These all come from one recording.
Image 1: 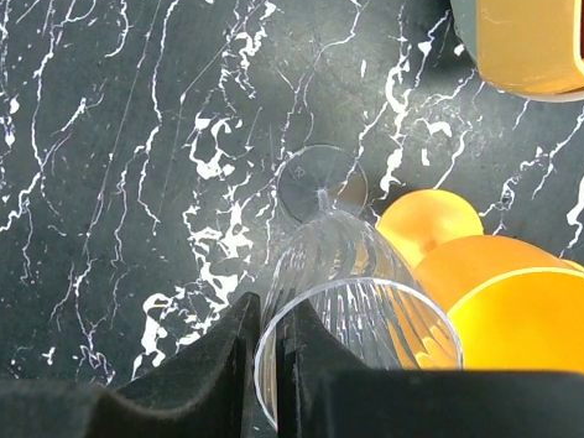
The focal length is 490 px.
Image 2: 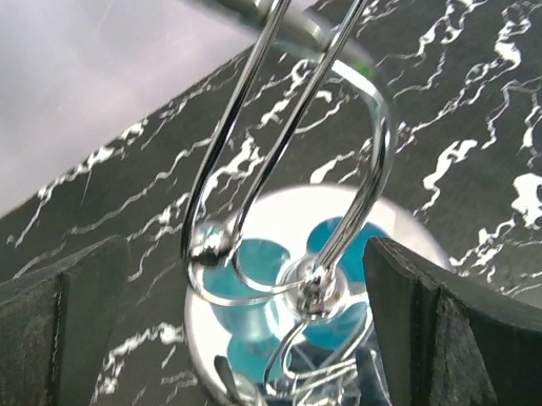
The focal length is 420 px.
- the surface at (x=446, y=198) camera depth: 25.7 centimetres
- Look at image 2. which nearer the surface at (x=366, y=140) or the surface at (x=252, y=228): the surface at (x=252, y=228)
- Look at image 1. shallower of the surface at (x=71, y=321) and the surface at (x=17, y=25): the surface at (x=17, y=25)
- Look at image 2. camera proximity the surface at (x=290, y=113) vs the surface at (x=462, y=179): the surface at (x=462, y=179)
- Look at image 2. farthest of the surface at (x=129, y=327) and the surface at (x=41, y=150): the surface at (x=41, y=150)
